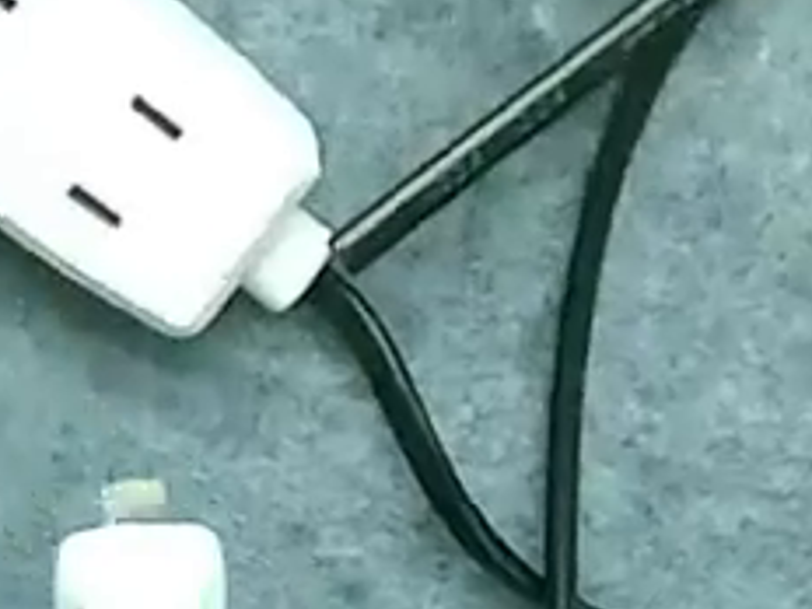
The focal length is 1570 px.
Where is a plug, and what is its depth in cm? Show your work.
Position in the image: (22, 64)
Edge pixels: (12, 232), (186, 9)
Apparent span = √((186 − 12)² + (232 − 9)²) = 283 px
True span ≈ 3.1 cm
Distance from the camera = focal length × true span / apparent span = 1570 × 3.1 / 283 = 17.2 cm
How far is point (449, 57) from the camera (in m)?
0.184
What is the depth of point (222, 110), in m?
0.172
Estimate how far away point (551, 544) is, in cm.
19.9
